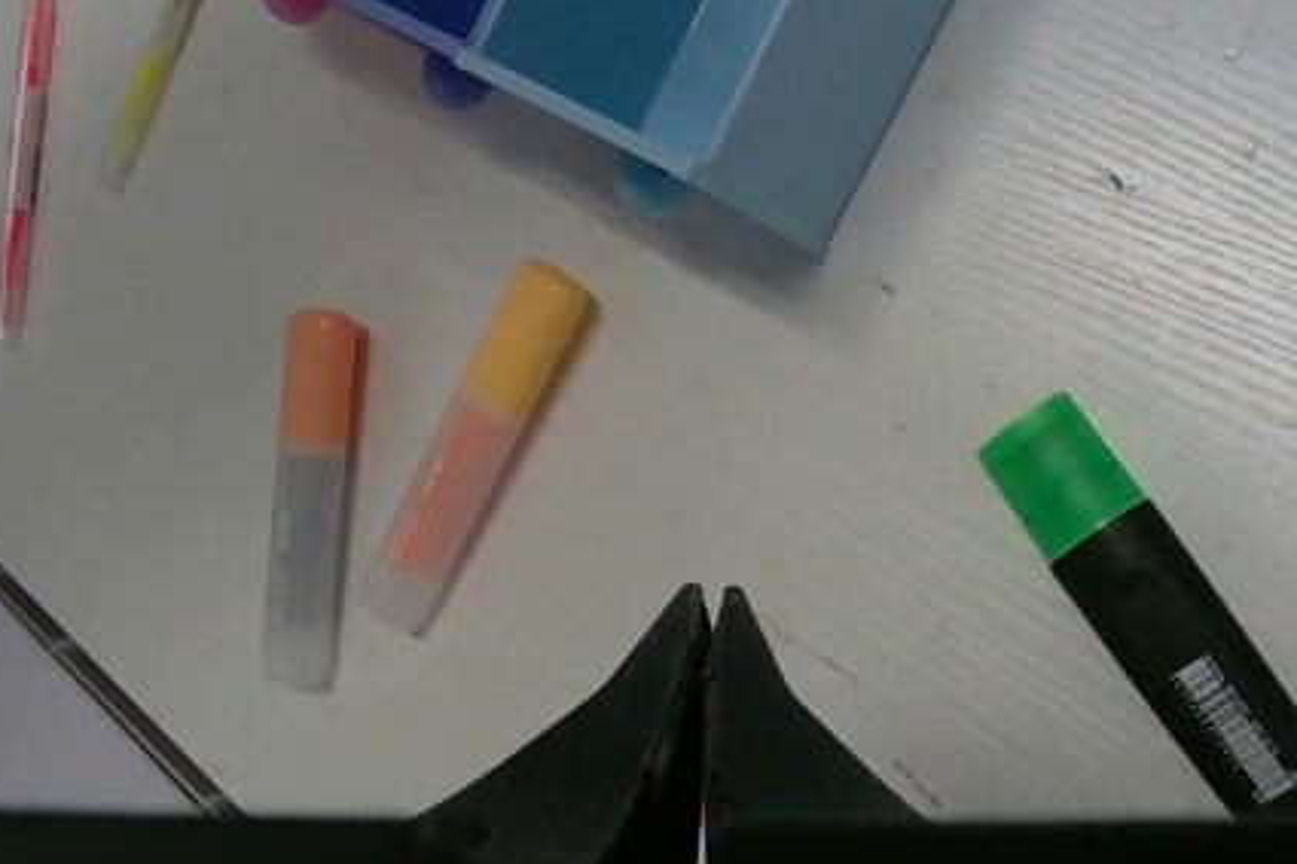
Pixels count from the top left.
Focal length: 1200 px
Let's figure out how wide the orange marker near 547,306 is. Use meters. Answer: Approx. 0.023 m
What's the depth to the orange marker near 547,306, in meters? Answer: Approx. 0.336 m
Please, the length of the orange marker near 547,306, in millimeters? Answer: Approx. 117 mm
